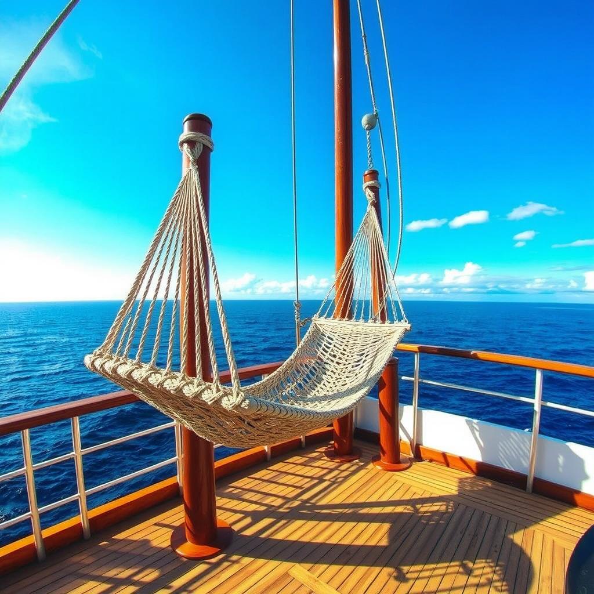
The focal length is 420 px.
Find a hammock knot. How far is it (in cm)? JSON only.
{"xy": [195, 145], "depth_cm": 193.3}
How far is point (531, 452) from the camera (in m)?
2.655
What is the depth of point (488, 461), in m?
2.854
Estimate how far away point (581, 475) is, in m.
2.502
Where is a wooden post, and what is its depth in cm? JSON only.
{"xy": [199, 448], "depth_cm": 210.6}
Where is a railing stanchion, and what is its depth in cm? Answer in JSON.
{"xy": [32, 494], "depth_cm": 199.4}
